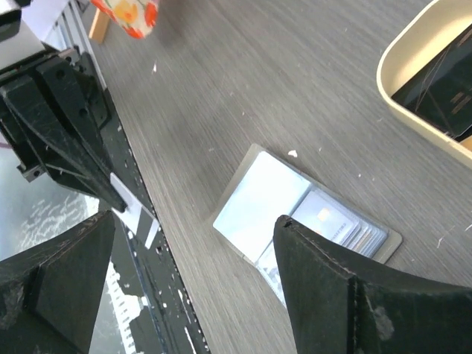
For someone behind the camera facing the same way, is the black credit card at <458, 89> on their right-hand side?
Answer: yes
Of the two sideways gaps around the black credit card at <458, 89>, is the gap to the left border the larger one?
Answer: yes
